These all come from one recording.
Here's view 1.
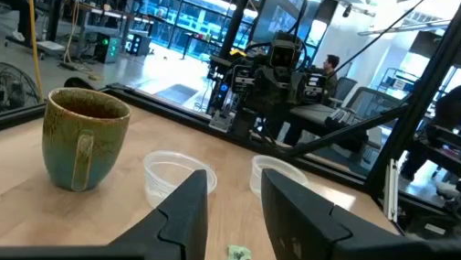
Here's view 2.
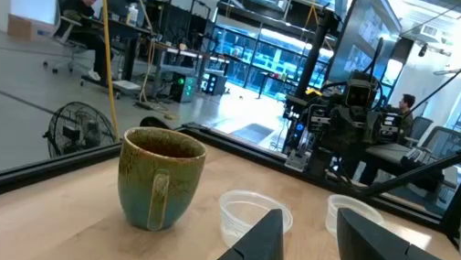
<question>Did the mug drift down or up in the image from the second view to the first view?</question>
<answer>Up</answer>
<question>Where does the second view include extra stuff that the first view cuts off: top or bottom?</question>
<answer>Top</answer>
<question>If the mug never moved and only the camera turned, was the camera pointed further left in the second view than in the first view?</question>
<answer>Yes</answer>
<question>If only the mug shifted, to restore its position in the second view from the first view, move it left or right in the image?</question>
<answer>Right</answer>
